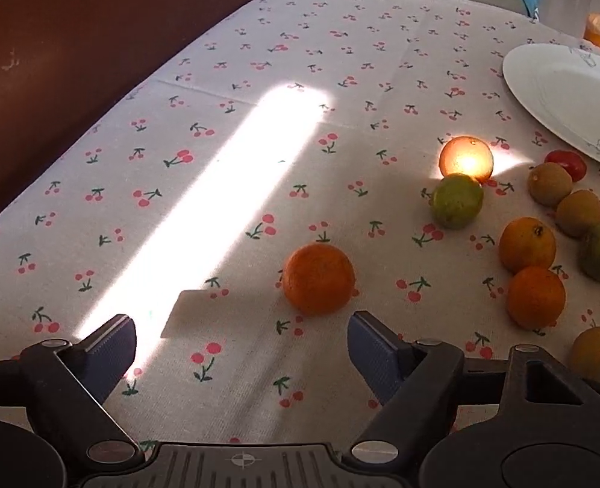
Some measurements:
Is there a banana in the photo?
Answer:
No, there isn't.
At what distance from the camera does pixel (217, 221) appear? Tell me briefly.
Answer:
Depth: 23.7 centimeters.
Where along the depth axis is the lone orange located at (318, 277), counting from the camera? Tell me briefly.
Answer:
Estimated at 18.9 centimeters.
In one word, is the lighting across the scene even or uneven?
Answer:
Uneven
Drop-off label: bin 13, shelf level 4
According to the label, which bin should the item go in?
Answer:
Bin 13
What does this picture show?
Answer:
A gripper is reaching toward an orange fruit on a cherry-patterned tablecloth, with more fruit and a white plate off to the right.
